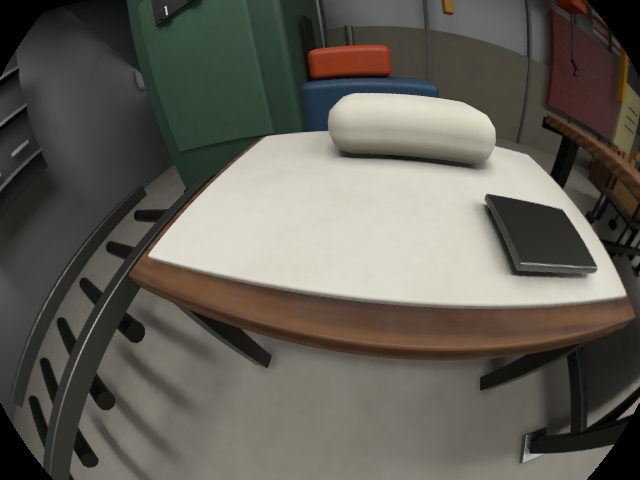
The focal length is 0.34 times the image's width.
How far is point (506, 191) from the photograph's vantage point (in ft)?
1.104

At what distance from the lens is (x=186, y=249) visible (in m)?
0.327

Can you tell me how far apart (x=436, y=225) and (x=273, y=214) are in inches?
10.40

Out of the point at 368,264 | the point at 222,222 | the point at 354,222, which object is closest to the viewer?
the point at 368,264

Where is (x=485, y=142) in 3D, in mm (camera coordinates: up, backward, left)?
(213, -341, -362)

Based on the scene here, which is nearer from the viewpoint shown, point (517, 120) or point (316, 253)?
point (316, 253)

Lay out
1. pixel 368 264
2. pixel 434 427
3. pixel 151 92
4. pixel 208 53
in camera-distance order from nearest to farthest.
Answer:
pixel 368 264 → pixel 434 427 → pixel 208 53 → pixel 151 92

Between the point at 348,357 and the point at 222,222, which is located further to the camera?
the point at 348,357

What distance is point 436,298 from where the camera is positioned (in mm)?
213

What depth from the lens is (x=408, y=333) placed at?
205mm

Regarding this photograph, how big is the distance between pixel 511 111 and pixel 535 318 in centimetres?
406.9

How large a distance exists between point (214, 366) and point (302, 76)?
5.297 feet

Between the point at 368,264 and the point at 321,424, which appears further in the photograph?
the point at 321,424

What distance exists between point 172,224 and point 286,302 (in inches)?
14.29

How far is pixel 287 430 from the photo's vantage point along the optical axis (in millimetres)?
583

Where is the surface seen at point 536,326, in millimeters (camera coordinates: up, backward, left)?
(-112, -162, -280)

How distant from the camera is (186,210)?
0.424m

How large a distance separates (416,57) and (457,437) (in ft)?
12.695

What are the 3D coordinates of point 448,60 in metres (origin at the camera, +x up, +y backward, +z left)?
(2.615, -1.970, -1.872)

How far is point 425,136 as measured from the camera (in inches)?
15.01

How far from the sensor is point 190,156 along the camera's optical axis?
1.423 metres

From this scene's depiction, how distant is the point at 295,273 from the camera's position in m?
0.266

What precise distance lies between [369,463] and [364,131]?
3.361ft
